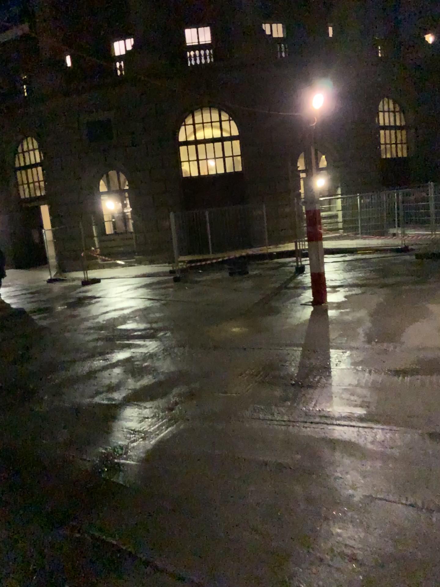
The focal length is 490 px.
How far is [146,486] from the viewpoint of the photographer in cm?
264

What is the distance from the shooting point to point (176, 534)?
2205 mm

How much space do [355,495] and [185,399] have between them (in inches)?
72.9

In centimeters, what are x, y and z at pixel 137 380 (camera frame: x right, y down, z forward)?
(-76, 87, 453)

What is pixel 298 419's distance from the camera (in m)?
3.38

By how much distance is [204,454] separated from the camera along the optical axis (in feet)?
9.82

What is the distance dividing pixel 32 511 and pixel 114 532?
1.76 ft

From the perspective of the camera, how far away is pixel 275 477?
2633 millimetres

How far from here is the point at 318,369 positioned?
4375mm

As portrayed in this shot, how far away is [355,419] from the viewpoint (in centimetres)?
329

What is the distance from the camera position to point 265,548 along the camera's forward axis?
80.8 inches

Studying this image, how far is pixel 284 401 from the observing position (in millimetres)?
3732

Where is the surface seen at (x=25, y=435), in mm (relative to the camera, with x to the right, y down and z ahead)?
(-1330, 1020, 3355)

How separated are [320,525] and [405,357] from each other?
8.54 feet

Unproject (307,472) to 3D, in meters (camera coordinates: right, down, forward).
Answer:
(0.48, 1.00, 2.65)

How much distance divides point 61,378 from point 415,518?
11.4 ft
